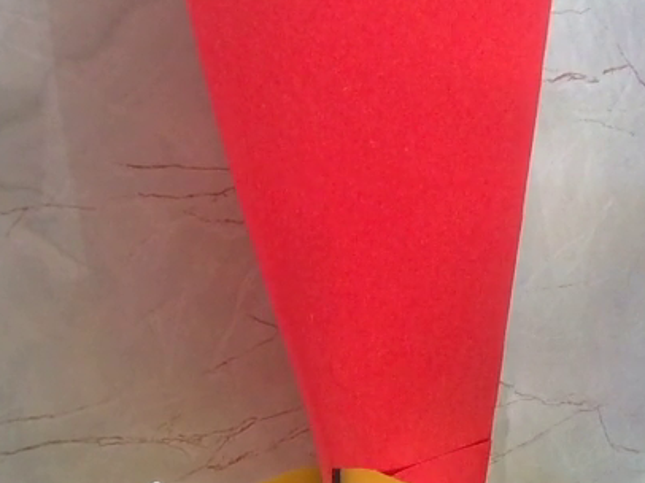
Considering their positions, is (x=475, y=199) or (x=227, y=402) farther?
(x=475, y=199)

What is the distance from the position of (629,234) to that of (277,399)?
0.343ft

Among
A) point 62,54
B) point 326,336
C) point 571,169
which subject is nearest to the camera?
point 62,54

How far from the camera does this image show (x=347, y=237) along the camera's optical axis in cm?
11.2

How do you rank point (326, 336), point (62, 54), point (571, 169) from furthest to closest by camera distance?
1. point (571, 169)
2. point (326, 336)
3. point (62, 54)

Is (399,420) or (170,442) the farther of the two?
(399,420)

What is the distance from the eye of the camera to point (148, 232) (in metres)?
0.095

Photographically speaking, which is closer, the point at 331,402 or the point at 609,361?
the point at 331,402

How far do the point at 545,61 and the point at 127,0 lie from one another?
0.292 feet

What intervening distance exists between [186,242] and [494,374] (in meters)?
0.077

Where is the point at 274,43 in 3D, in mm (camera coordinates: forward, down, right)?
(102, -32, -8)

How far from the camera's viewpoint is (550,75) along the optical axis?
13.7 cm

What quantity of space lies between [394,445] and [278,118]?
66 millimetres

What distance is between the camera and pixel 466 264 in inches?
5.00

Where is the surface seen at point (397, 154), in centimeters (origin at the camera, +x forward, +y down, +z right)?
(11.5, -1.6, 1.4)

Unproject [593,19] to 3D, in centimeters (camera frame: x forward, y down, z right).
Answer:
(14.2, -5.0, 6.2)

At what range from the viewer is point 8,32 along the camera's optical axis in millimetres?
83

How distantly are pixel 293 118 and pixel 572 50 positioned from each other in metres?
0.073

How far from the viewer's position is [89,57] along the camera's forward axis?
0.088 m

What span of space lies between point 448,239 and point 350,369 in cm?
3.2

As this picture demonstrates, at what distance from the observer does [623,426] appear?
0.169 meters

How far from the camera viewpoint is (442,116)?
0.120m

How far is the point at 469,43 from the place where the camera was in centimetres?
12.2
